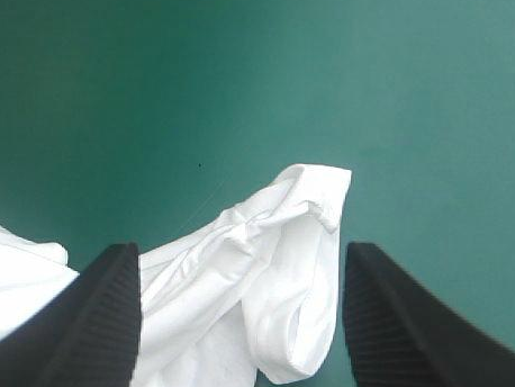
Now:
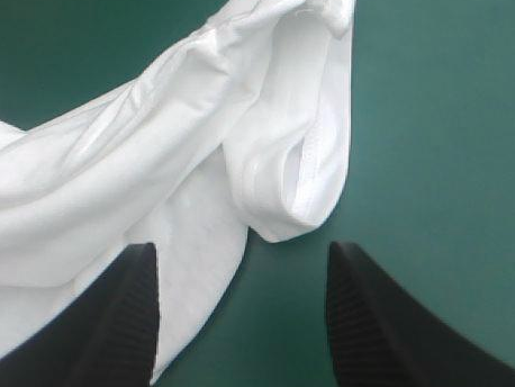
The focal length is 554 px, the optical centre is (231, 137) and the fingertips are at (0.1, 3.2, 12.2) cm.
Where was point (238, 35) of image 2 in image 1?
[261, 230]
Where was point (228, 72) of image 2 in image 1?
[252, 254]
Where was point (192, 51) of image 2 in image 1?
[228, 239]
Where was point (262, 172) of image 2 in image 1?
[272, 328]
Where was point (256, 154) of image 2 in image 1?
[268, 313]
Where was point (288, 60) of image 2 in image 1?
[292, 238]
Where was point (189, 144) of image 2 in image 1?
[218, 303]
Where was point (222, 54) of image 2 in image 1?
[248, 242]
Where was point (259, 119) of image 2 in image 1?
[269, 282]
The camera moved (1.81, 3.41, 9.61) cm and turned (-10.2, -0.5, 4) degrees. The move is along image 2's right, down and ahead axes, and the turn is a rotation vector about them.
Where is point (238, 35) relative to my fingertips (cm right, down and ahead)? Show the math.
In image 1: (261, 230)
Lens distortion: small
With the camera's turn undone = (261, 230) rotated by (10.2, 0.5, -4) degrees = (268, 128)
Parallax in y = 128 − 35 = 93 px
Pixels from centre = 128 − 137 = -9 px
Depth = (focal length × move down − pixels from centre × move ahead) ÷ parallax = (554 × 3.41 − (-9) × 9.61) ÷ 93 = (1889.14 − (-86.49)) ÷ 93 = 1975.63 ÷ 93 = 21.2 cm
Right of the camera = (x − centre x) × depth ÷ focal length = (238 − 231) × 21.2 ÷ 554 = 0.3 cm
Down from the camera = (y − centre y) × depth ÷ focal length = (35 − 137) × 21.2 ÷ 554 = -3.9 cm
From the fingertips = (right, down, depth) − fingertips = (0.3, -3.9, 21.2) − (0.1, 3.2, 12.2) = (0.2, -7.1, 9.0) cm
If I closed now, would that point be between the fingertips? no
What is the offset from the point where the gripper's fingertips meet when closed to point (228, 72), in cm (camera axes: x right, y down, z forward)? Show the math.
In image 1: (252, 254)
Lens distortion: small
With the camera's turn undone = (252, 254) rotated by (10.2, 0.5, -4) degrees = (261, 152)
Parallax in y = 152 − 72 = 80 px
Pixels from centre = 152 − 137 = 15 px
Depth = (focal length × move down − pixels from centre × move ahead) ÷ parallax = (554 × 3.41 − 15 × 9.61) ÷ 80 = (1889.14 − 144.15) ÷ 80 = 1744.99 ÷ 80 = 21.8 cm
Right of the camera = (x − centre x) × depth ÷ focal length = (228 − 231) × 21.8 ÷ 554 = -0.1 cm
Down from the camera = (y − centre y) × depth ÷ focal length = (72 − 137) × 21.8 ÷ 554 = -2.6 cm
From the fingertips = (right, down, depth) − fingertips = (-0.1, -2.6, 21.8) − (0.1, 3.2, 12.2) = (-0.2, -5.8, 9.6) cm
If I closed now, would that point be between the fingertips? no
